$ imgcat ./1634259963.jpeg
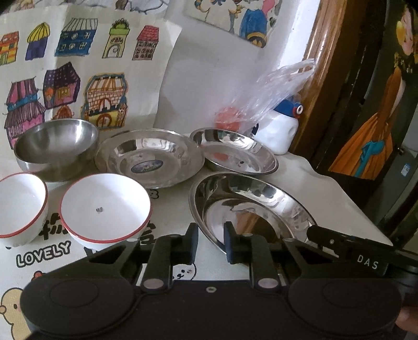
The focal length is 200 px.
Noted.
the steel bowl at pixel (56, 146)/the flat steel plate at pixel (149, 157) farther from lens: the flat steel plate
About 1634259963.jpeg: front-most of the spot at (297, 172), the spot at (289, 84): the spot at (289, 84)
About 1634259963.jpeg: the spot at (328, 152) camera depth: 27 inches
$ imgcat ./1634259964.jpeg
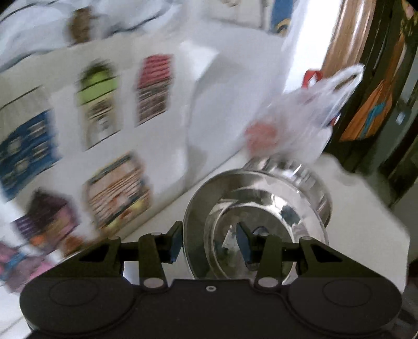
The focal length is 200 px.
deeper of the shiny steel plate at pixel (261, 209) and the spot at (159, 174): the spot at (159, 174)
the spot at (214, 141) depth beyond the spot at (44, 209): 7 inches
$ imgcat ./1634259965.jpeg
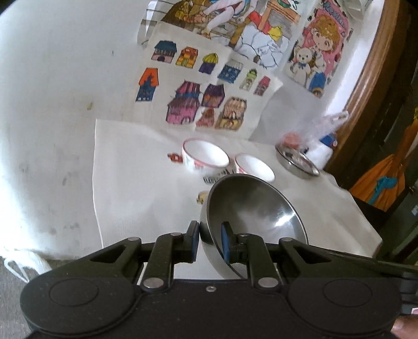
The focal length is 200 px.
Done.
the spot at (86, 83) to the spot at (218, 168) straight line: 13 inches
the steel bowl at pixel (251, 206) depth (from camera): 8 inches
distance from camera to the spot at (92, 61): 11 inches
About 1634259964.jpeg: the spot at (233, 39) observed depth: 7 inches
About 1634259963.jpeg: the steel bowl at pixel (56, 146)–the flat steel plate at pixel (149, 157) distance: 6 inches
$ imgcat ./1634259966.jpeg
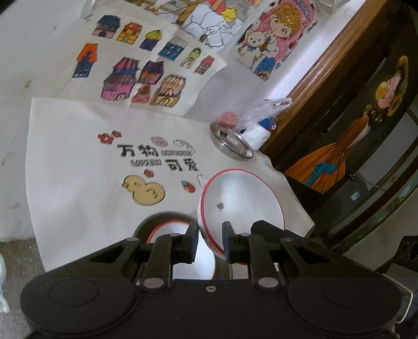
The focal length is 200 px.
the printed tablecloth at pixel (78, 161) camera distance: 10 inches
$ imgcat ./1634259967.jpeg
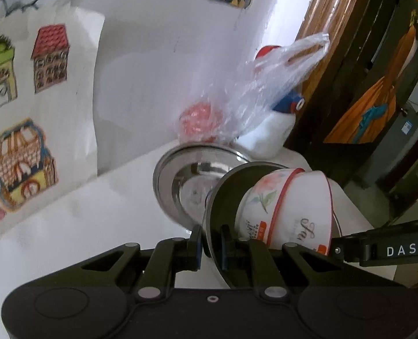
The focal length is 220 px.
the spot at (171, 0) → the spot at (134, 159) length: 9 inches
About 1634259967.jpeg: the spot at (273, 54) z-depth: 9 inches
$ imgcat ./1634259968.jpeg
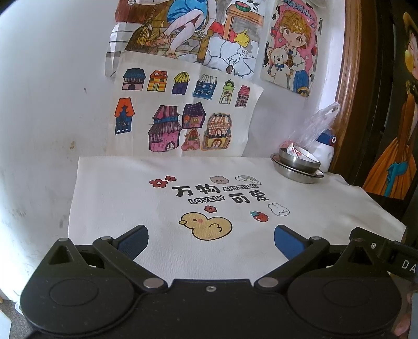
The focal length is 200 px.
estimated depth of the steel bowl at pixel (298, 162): 19 inches
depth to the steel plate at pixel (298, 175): 19 inches
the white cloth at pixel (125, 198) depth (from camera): 11 inches
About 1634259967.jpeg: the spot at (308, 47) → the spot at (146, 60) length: 8 inches
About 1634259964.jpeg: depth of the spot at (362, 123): 28 inches
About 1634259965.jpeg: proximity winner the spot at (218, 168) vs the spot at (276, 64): the spot at (218, 168)
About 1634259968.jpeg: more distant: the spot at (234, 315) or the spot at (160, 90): the spot at (160, 90)
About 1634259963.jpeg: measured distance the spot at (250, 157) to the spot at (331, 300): 13 inches
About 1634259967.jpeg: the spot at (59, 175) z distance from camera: 9 inches
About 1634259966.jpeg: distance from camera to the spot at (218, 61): 19 inches
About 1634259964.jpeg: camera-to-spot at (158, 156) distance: 8 inches
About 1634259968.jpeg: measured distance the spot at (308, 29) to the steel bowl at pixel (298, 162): 20 inches
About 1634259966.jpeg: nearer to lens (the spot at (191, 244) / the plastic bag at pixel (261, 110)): the spot at (191, 244)
